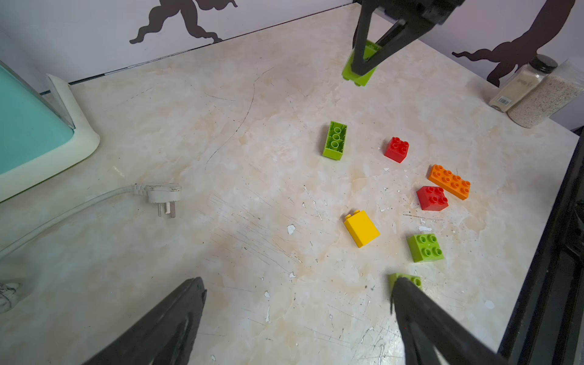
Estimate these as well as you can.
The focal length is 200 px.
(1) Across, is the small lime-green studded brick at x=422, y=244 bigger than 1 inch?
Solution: yep
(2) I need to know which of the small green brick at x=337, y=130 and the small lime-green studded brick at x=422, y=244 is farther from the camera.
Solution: small green brick
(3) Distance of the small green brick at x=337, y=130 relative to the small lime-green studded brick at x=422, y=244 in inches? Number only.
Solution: 8.3
